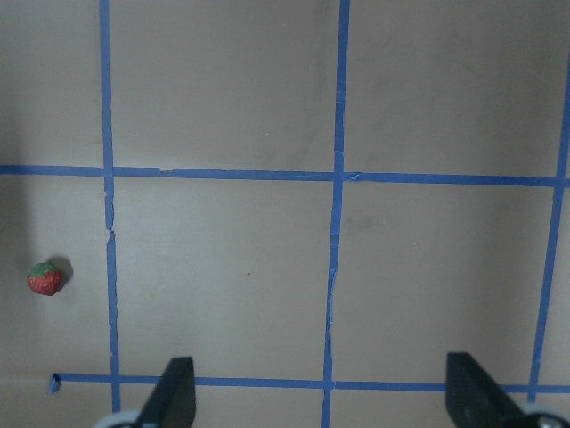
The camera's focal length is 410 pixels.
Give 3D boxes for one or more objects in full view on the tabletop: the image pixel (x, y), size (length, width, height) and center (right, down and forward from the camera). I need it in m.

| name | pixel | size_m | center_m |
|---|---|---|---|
| red strawberry | [44, 278] | [0.031, 0.031, 0.027] | [-0.252, 0.068, 0.440] |

